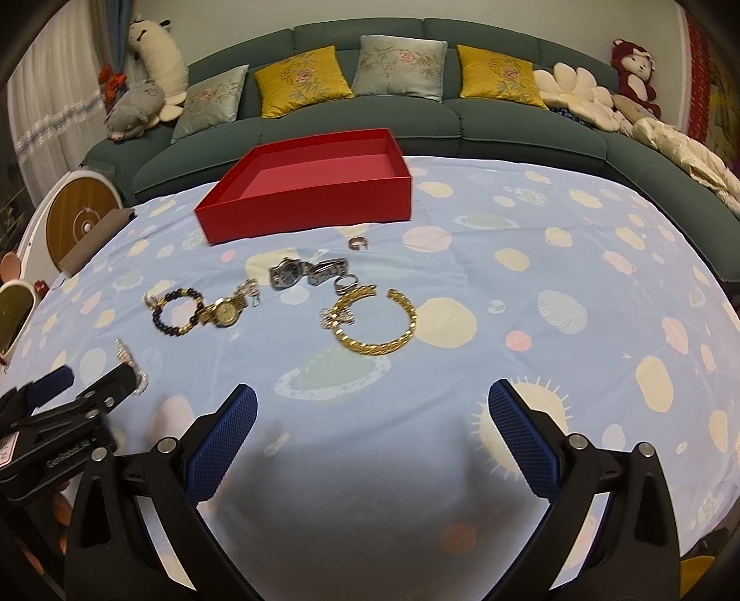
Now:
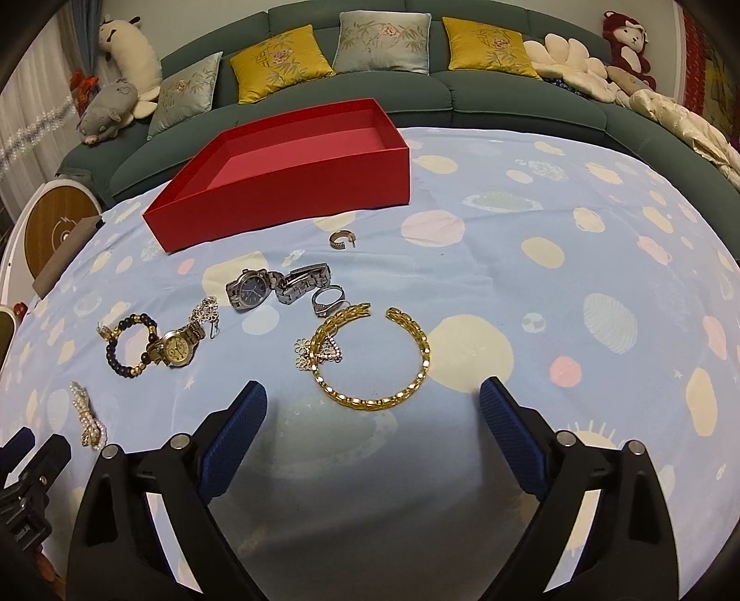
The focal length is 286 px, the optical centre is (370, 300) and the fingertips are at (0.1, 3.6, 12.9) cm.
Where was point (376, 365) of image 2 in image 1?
[378, 326]
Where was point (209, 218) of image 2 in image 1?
[250, 220]
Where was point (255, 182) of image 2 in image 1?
[289, 195]
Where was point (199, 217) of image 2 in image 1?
[241, 218]
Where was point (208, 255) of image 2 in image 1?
[248, 248]
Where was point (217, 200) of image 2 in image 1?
[257, 206]
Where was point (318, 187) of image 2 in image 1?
[342, 202]
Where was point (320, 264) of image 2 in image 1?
[341, 258]
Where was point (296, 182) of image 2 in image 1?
[326, 198]
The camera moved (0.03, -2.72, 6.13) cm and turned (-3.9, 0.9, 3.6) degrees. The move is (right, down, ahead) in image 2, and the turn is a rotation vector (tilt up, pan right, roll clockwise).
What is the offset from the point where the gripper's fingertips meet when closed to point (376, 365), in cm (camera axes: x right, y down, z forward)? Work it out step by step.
Match in image 1: (378, 326)
Lens distortion: small
Corrected for the turn = (378, 326) rotated by (3.9, -0.9, -3.6) degrees = (374, 306)
Shift in y = 306 − 365 = -59 px
Pixels from centre = 306 − 300 = 6 px
Depth = (focal length × move down − pixels from centre × move ahead) / shift = (286 × (-2.72) − 6 × 6.13) / (-59) = (-777.92 − 36.78) / (-59) = -814.7 / (-59) = 13.8 cm
Right of the camera = (x − centre x) × depth / focal length = (376 − 370) × 13.8 / 286 = 0.3 cm
Down from the camera = (y − centre y) × depth / focal length = (365 − 300) × 13.8 / 286 = 3.1 cm
Offset = (right, down, depth) − fingertips = (0.3, 3.1, 13.8) − (0.1, 3.6, 12.9) = (0.2, -0.5, 0.9) cm
Is that point where the fingertips would close? maybe
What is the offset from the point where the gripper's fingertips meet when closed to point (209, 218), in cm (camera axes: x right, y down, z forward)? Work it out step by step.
Match in image 1: (250, 220)
Lens distortion: too large to triangulate
Depth ≈ 20.7 cm
Right of the camera ≈ -13.6 cm
Down from the camera ≈ -6.9 cm
Offset = (right, down, depth) − fingertips = (-13.6, -6.9, 20.7) − (0.1, 3.6, 12.9) = (-13.7, -10.5, 7.8) cm
Is that point where the fingertips would close? no
